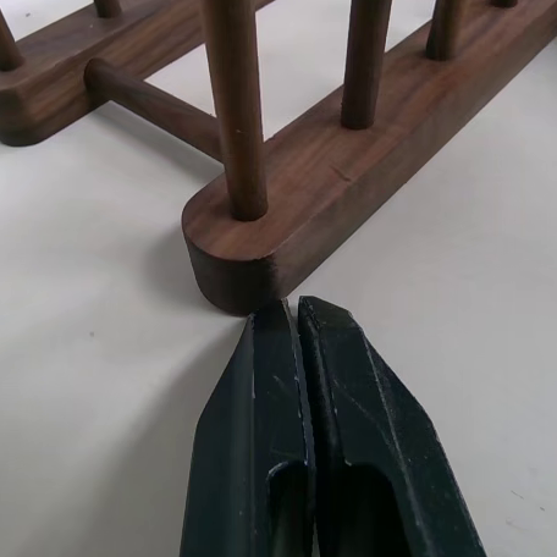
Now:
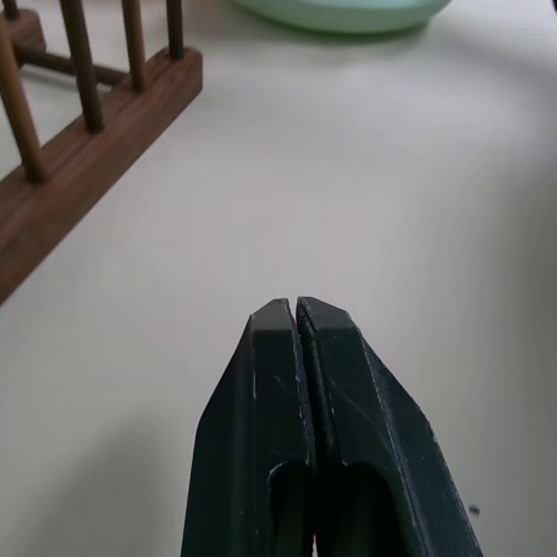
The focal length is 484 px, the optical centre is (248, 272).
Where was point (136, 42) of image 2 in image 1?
out of view
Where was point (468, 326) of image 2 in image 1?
out of view
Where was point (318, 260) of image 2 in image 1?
out of view
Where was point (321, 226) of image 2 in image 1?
out of view
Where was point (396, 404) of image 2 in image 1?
on the gripper
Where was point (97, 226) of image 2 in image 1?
[492, 134]
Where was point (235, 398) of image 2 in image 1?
on the gripper
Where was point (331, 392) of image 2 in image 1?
on the gripper
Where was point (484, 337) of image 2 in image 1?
out of view
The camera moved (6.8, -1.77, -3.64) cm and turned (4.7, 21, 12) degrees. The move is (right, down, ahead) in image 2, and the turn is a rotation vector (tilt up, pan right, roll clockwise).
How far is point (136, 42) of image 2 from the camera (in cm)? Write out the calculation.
In image 1: out of view, so can't triangulate
Depth by eye ≈ 20.9 cm
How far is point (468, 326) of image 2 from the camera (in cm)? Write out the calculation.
In image 1: out of view, so can't triangulate
Depth by eye ≈ 17.2 cm
